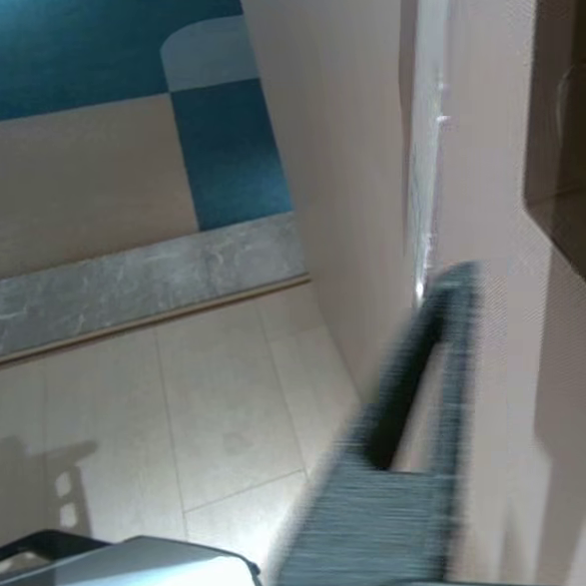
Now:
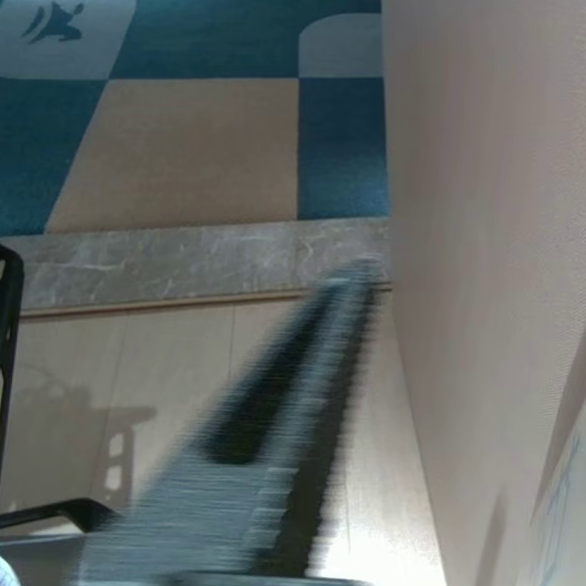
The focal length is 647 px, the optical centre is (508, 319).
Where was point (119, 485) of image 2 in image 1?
[75, 521]
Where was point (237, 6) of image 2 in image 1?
[85, 30]
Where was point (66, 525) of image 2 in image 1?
[34, 560]
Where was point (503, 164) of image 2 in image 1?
[378, 94]
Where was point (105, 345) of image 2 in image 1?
[26, 392]
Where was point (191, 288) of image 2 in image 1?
[104, 318]
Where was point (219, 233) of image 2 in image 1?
[121, 259]
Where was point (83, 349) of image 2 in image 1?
[4, 401]
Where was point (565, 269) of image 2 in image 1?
[445, 160]
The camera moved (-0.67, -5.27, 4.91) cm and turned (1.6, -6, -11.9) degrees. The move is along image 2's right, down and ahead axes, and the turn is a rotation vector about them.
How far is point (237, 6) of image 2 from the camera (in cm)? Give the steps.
Same point in image 1: (85, 30)
Lens distortion: small
Corrected for the turn = (85, 30) rotated by (-1.6, 6, 11.9) degrees = (241, -2)
Shift in y = -2 - 6 = -8 px, too small to triangulate
Depth ~ 228.7 cm
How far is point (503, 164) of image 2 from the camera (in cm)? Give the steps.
Same point in image 1: (378, 94)
Lens distortion: small
Corrected for the turn = (378, 94) rotated by (-1.6, 6, 11.9) degrees = (494, 102)
Shift in y = 102 - 164 = -62 px
Pixels from centre = 102 - 319 = -217 px
Depth = (focal length * move down - pixels from centre * move ahead) / shift = (647 * (-5.27) - (-217) * 4.91) / (-62) = (-3409.69 - (-1065.47)) / (-62) = -2344.22 / (-62) = 37.8 cm
